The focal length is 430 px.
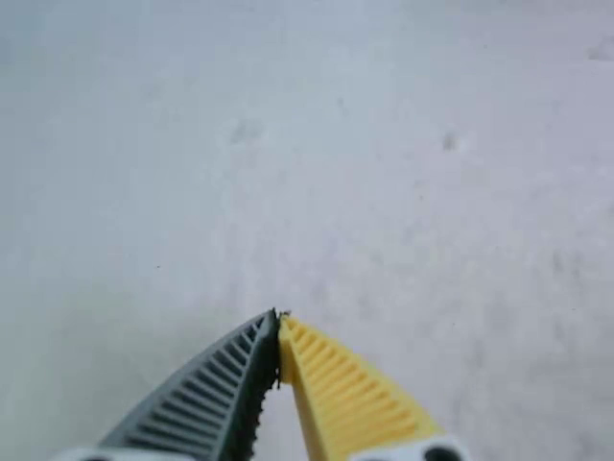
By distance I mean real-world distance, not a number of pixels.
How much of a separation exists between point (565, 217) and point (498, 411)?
11.1cm

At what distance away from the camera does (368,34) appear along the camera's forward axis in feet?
1.195

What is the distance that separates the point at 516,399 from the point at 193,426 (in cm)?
14.7

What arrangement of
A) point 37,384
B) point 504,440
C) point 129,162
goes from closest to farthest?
1. point 504,440
2. point 37,384
3. point 129,162

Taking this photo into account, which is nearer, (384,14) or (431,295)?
(431,295)

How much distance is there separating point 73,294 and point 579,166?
29.7 cm

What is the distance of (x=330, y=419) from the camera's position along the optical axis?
0.294 feet

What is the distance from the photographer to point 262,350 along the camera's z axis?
0.115 m

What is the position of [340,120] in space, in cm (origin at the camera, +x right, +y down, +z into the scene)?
(2.2, -7.9, 30.3)

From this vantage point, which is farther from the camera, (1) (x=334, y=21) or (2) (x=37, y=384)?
(1) (x=334, y=21)

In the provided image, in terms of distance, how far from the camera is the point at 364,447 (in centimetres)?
8.1

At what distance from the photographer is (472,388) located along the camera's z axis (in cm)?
18.3

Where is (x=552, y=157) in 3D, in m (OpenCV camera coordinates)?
(0.142, -0.044, 0.254)

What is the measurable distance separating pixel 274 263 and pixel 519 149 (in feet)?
0.530

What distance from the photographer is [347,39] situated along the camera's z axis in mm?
364

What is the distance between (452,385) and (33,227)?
0.897ft

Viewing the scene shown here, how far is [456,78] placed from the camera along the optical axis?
1.022ft

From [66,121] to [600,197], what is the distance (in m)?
0.383

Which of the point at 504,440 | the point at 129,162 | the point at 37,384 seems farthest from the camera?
the point at 129,162

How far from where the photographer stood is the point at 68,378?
21.7 centimetres

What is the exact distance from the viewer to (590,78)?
29.0cm

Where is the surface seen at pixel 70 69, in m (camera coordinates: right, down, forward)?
(-0.224, -0.153, 0.409)

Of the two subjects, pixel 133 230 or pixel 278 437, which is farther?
pixel 133 230
